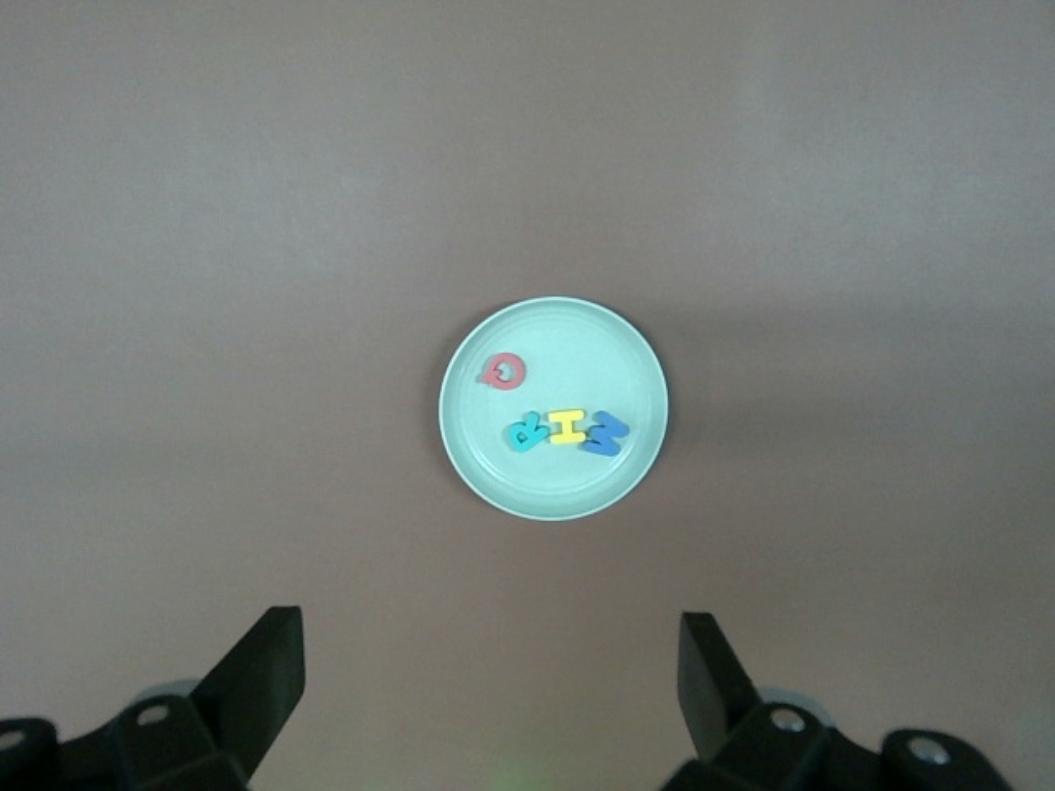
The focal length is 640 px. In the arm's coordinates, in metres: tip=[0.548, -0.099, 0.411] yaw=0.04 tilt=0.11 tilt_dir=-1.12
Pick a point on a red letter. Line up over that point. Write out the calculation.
Red letter: pixel (506, 373)
Spot straight below the gripper: (501, 387)
Offset right in the picture ≈ 0.005 m
Offset up in the picture ≈ 0.012 m
Picture right, in the arm's axes = (cos(yaw), sin(yaw)) = (cos(0.04), sin(0.04)) = (0.999, 0.040)
Picture up, in the arm's axes = (-sin(yaw), cos(yaw)) = (-0.040, 0.999)
Move = offset right × picture right + offset up × picture up = 0.005 × (0.999, 0.040) + 0.012 × (-0.040, 0.999) = (0.005, 0.012) m
Goal = tip + move = (0.548, -0.099) + (0.005, 0.012) = (0.553, -0.087) m
Distance to move = √(0.005² + 0.012²) = 0.013 m
Lined up before moving (within 0.02 m)? 0.013 < 0.02, so yes
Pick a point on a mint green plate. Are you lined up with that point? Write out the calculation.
Mint green plate: pixel (569, 338)
Spot straight below the gripper: (501, 387)
Offset right in the picture ≈ 0.061 m
Offset up in the picture ≈ 0.042 m
Picture right, in the arm's axes = (cos(yaw), sin(yaw)) = (cos(0.04), sin(0.04)) = (0.999, 0.040)
Picture up, in the arm's axes = (-sin(yaw), cos(yaw)) = (-0.040, 0.999)
Move = offset right × picture right + offset up × picture up = 0.061 × (0.999, 0.040) + 0.042 × (-0.040, 0.999) = (0.059, 0.044) m
Goal = tip + move = (0.548, -0.099) + (0.059, 0.044) = (0.607, -0.055) m
Distance to move = √(0.059² + 0.044²) = 0.074 m
Lined up (within 0.02 m)? 0.074 ≥ 0.02, so no
